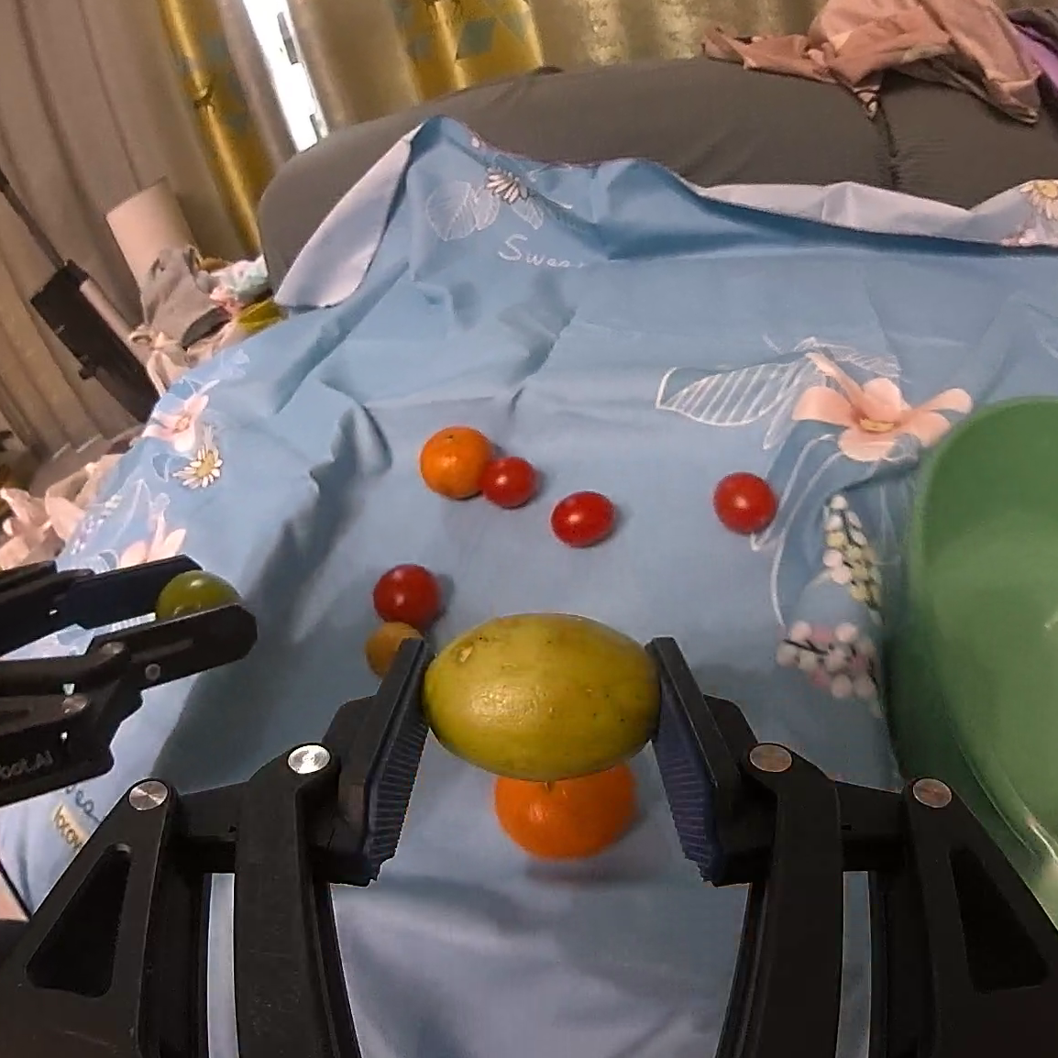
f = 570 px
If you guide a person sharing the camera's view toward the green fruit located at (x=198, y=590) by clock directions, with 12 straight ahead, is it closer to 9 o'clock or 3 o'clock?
9 o'clock
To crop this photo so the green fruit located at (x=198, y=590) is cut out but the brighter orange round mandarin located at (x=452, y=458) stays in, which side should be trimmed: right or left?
left
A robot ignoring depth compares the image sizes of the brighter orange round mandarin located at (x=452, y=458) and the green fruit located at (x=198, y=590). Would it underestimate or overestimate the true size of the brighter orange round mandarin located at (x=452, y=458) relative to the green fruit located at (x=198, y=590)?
underestimate
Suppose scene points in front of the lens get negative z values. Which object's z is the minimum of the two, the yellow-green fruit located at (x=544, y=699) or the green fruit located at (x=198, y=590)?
the green fruit
